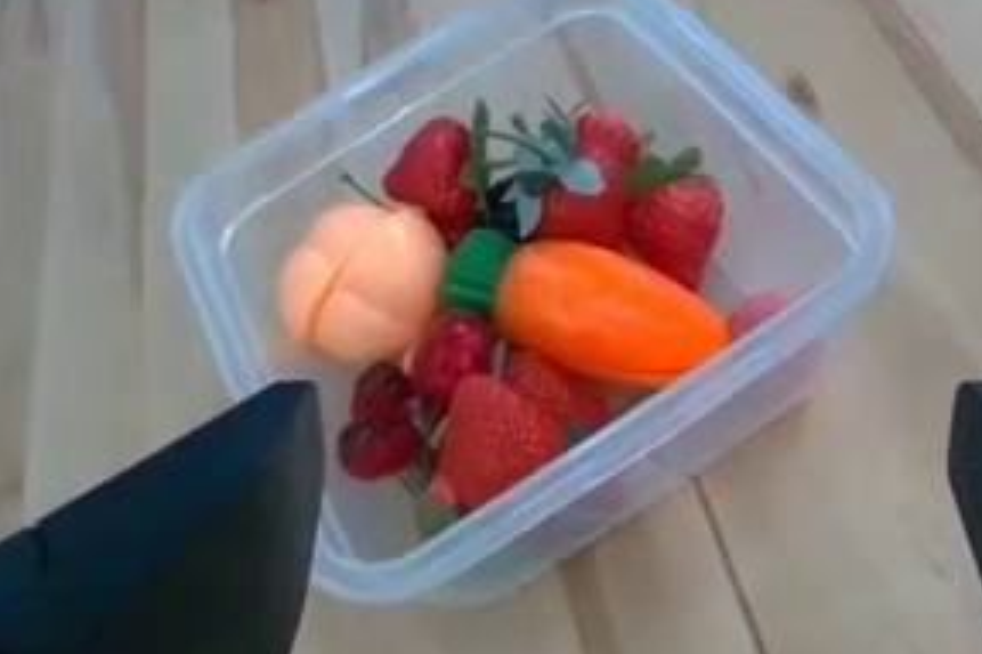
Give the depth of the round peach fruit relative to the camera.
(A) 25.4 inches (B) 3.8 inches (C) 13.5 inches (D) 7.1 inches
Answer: C
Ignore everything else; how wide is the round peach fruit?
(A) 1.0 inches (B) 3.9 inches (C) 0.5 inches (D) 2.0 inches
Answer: D
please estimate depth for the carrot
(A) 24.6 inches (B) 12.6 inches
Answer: B
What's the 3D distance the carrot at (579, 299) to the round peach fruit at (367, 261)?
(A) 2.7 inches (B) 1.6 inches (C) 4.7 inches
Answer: A
